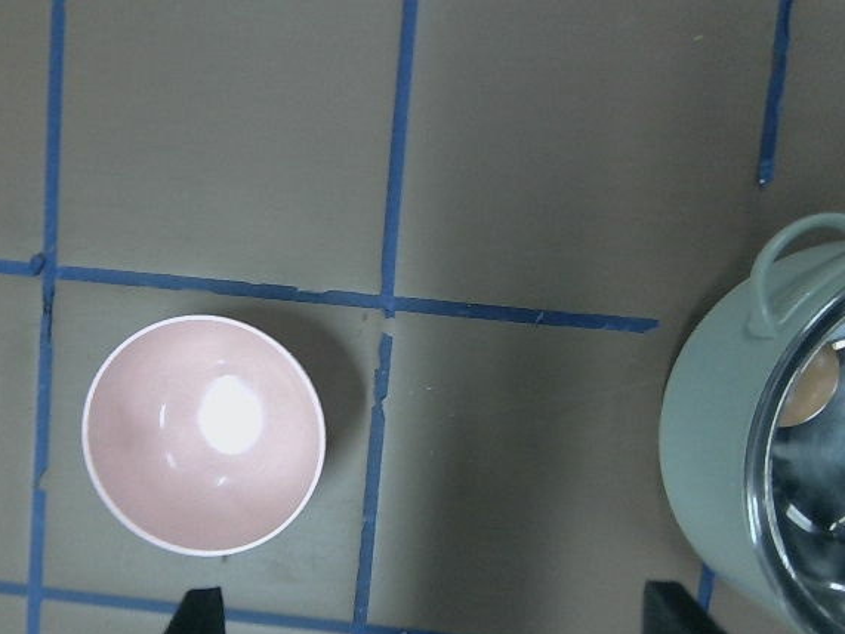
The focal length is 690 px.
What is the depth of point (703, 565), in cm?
47.4
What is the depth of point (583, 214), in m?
0.459
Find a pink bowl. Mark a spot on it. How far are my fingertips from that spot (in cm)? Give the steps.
Where the fingertips would meet: at (428, 604), depth ≈ 16.0 cm
Pink bowl: at (204, 425), depth ≈ 47.5 cm
Forward = object depth − fingertip depth = 47.5 − 16.0 = 31.5 cm
Right of the fingertips ≈ -13.0 cm
Down from the fingertips ≈ -1.1 cm
Distance = √(forward² + right² + down²) = √(31.5² + (-13.0)² + (-1.1)²) = 34.1 cm
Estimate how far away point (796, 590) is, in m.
0.344
